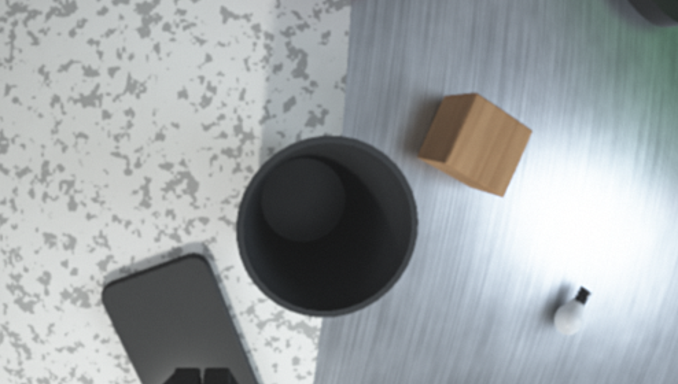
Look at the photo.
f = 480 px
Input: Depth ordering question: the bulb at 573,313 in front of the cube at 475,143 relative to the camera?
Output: No.
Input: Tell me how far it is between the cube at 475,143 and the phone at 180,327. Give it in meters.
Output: 0.198 meters.
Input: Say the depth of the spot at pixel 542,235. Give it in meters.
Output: 0.318 meters.
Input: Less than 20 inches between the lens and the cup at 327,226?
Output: Yes.
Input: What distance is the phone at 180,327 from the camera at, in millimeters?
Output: 262 millimeters.
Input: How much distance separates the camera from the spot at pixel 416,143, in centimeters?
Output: 28.8 centimeters.
